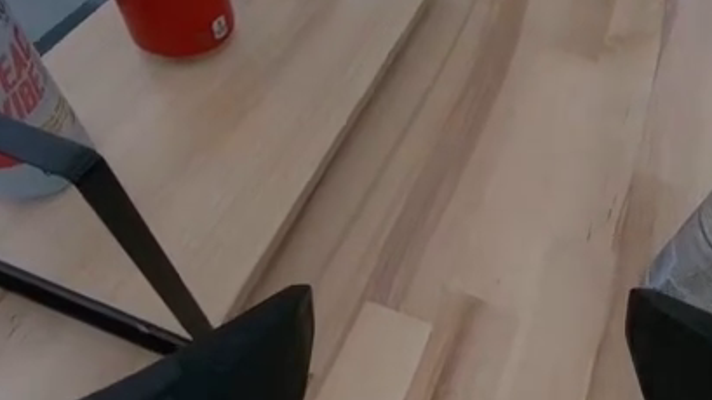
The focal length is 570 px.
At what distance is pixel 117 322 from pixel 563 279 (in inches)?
10.00

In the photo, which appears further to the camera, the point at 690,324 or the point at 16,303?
the point at 16,303

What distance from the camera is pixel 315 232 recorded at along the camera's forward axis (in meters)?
0.359

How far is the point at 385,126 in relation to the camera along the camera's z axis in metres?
0.409

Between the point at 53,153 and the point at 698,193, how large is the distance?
38.2 cm

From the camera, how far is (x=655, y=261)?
0.323 metres

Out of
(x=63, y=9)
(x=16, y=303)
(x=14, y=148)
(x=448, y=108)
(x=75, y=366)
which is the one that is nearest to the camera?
(x=14, y=148)

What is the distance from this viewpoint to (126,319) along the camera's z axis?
0.286 meters

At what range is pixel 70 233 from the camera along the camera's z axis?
1.017ft

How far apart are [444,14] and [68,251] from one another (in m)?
0.337

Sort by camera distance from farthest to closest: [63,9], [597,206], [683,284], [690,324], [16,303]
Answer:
[63,9] → [597,206] → [16,303] → [683,284] → [690,324]

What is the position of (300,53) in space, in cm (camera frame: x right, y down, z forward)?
(-3.5, -9.8, 38.8)

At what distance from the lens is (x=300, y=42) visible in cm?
39.4

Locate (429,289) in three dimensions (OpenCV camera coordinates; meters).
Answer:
(0.044, 0.054, 0.334)

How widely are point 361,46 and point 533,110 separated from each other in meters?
0.137

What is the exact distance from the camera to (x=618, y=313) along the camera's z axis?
0.320 meters

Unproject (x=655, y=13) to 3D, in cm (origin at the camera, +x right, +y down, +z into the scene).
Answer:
(27.1, -17.1, 48.3)

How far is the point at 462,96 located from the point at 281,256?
0.185 m

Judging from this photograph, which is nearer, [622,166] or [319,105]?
[319,105]

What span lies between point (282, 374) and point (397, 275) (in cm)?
25.6

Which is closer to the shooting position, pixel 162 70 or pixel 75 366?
pixel 75 366

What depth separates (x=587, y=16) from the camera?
479 mm

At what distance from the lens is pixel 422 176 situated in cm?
38.3
